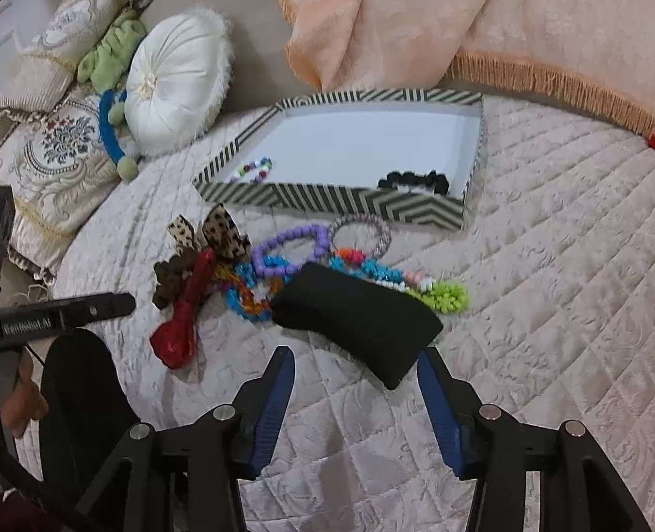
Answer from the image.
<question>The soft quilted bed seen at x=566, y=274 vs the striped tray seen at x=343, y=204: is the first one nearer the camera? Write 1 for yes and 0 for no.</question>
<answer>1</answer>
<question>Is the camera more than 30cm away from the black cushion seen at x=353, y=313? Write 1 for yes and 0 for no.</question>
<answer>0</answer>
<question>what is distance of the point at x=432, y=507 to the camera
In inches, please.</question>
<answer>4.6in</answer>
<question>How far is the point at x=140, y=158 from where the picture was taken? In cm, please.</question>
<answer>69.2cm</answer>
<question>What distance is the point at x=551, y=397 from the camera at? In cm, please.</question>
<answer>12.9cm</answer>
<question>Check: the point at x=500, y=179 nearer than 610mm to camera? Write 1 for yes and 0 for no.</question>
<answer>1</answer>
